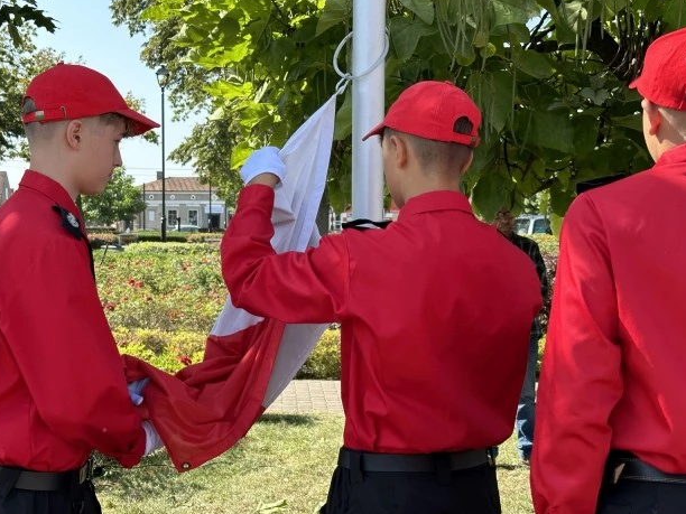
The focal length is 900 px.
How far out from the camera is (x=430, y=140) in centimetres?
248

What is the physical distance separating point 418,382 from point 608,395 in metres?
0.53

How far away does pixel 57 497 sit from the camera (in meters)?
2.43

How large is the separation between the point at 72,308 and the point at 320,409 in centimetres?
756

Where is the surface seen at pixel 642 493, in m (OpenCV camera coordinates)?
(0.67, 0.53, 2.03)

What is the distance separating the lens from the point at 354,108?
2946 mm

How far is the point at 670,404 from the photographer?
1.99 meters

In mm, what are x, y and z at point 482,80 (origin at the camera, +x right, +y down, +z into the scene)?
(482, -612, 3113)

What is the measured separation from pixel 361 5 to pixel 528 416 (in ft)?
16.7

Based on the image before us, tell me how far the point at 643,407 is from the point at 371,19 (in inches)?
59.2

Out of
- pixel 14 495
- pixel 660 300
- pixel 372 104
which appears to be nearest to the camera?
pixel 660 300

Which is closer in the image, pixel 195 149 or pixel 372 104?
pixel 372 104

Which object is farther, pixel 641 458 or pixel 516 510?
pixel 516 510

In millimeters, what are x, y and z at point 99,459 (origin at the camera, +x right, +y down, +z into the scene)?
(-1897, 1579, 6952)

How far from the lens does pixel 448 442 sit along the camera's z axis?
94.9 inches

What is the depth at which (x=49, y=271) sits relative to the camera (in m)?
2.32

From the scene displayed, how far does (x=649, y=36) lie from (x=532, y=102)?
694mm

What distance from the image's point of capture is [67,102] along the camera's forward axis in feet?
8.35

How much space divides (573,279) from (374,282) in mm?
514

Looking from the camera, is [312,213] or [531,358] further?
[531,358]

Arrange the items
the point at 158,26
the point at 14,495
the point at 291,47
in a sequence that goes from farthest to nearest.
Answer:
the point at 158,26, the point at 291,47, the point at 14,495

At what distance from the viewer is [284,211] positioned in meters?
2.84

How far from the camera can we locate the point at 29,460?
239 centimetres
